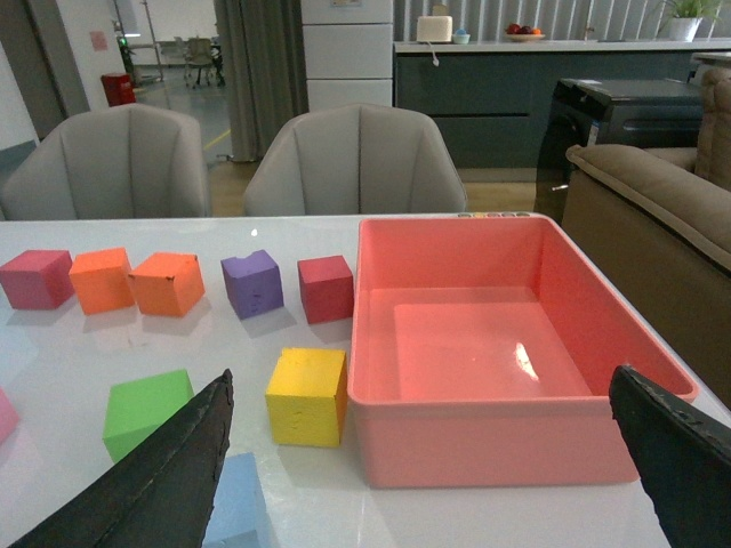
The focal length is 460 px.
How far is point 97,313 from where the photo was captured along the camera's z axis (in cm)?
60.0

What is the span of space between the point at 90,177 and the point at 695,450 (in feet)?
4.121

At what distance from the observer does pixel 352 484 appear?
1.234ft

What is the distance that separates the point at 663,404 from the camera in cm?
8.3

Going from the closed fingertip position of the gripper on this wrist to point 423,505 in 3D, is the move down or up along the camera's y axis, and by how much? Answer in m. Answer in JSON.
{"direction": "down", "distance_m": 0.157}

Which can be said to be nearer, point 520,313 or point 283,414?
point 283,414

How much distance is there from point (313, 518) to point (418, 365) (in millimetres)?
200

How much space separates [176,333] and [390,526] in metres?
0.355

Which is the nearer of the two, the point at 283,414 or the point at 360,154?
the point at 283,414

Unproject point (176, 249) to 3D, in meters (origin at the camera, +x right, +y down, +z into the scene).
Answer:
(-0.322, -0.051, 0.770)

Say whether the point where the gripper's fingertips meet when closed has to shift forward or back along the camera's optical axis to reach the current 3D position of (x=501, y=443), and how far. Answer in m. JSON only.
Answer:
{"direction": "forward", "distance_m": 0.233}

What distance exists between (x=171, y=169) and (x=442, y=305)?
763mm

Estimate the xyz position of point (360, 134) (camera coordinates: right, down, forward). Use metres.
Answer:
(-0.014, -0.338, 1.055)

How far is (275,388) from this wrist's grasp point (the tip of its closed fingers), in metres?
0.303

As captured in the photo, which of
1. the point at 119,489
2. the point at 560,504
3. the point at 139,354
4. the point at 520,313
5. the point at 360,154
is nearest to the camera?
the point at 119,489

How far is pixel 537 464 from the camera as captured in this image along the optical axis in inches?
13.73

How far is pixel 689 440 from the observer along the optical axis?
0.252ft

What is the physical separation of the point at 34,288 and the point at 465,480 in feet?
1.920

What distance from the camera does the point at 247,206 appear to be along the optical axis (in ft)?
3.184

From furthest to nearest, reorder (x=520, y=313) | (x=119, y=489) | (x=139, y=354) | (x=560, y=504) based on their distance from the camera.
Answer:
(x=520, y=313), (x=139, y=354), (x=560, y=504), (x=119, y=489)

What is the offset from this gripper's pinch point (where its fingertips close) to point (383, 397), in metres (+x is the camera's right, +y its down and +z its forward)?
(0.009, 0.097, 0.360)

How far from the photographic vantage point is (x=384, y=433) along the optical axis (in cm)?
32.6

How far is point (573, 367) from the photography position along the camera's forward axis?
1.613ft

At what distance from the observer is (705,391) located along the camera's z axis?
1.463 ft

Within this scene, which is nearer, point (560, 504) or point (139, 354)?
point (560, 504)

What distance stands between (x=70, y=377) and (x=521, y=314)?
534 mm

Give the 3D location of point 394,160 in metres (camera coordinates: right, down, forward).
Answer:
(0.065, -0.274, 1.043)
